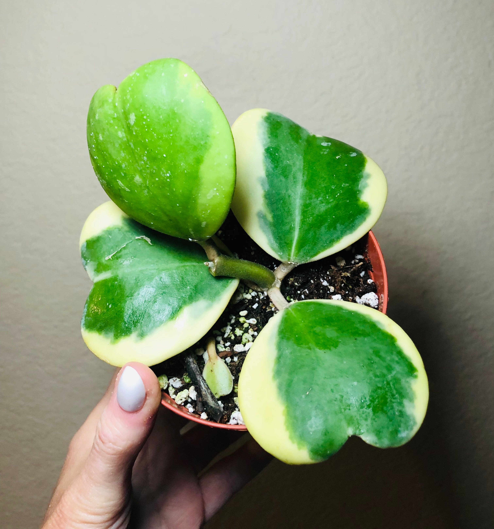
**The heart-shaped leaf near <330, 381> less wide than 3 cm? Return a boolean.**
false

**longest dimension the terracotta plastic pot near <382, 307>
Report lengths in cm. Reply in plain English.**
At full length, the terracotta plastic pot near <382, 307> measures close to 10.3 cm.

**camera to the heart-shaped leaf near <330, 381> distance pls
Report lengths in cm. Reply in plain English.**
The z-distance from the camera to the heart-shaped leaf near <330, 381> is 21.7 cm.

